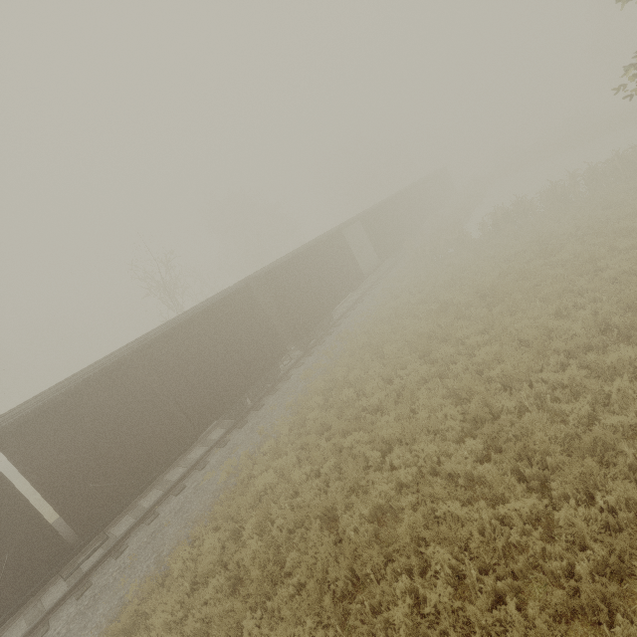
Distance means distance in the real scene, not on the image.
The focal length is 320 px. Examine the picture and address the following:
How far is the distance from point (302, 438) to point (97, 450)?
5899 mm

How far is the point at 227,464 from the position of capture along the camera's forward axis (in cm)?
1098

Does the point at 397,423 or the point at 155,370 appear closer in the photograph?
the point at 397,423

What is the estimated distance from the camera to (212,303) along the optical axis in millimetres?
12523

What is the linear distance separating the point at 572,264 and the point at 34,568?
18676mm

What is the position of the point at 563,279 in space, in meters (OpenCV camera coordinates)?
(8.89, -1.43, 11.55)

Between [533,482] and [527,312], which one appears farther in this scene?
[527,312]

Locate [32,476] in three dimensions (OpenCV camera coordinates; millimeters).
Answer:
(-7065, 3895, 7863)

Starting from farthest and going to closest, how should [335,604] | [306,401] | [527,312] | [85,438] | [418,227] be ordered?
[418,227]
[306,401]
[527,312]
[85,438]
[335,604]

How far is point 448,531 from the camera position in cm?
527

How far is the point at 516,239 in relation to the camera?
709 inches

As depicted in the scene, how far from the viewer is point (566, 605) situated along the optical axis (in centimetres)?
411

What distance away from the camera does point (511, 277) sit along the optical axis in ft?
42.9

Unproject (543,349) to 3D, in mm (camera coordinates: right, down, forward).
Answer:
(5856, 814, 8273)

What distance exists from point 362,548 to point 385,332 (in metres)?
9.10

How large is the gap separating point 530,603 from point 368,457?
4.31 meters

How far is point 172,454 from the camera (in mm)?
10273

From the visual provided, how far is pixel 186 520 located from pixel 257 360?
19.5 feet

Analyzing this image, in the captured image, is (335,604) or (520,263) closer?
(335,604)

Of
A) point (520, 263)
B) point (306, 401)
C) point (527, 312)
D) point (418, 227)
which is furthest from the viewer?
point (418, 227)

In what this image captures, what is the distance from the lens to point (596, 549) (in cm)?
430

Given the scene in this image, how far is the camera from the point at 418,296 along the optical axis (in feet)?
54.9
